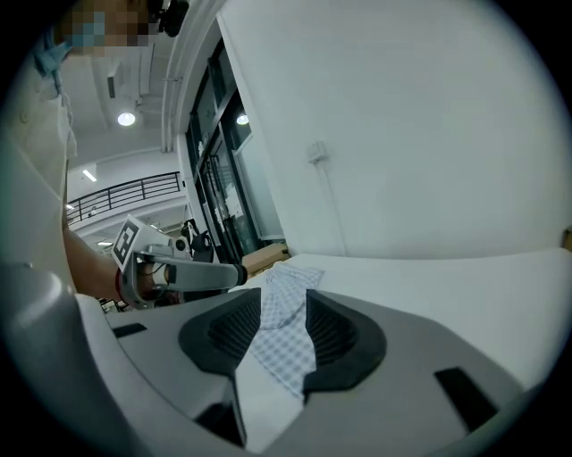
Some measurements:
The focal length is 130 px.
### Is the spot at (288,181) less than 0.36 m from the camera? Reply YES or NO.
NO

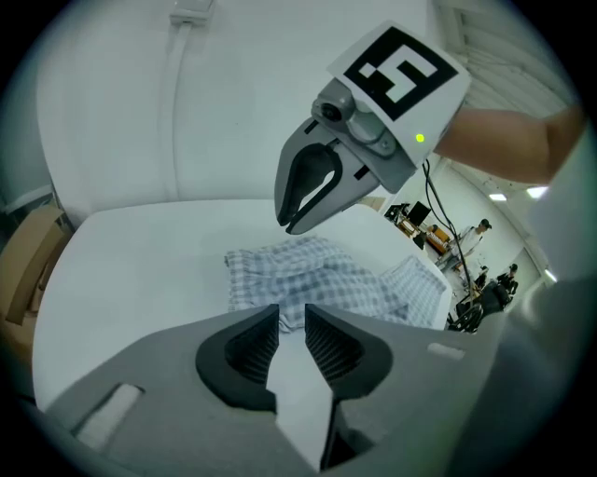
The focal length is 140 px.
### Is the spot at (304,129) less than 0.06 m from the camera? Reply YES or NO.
NO

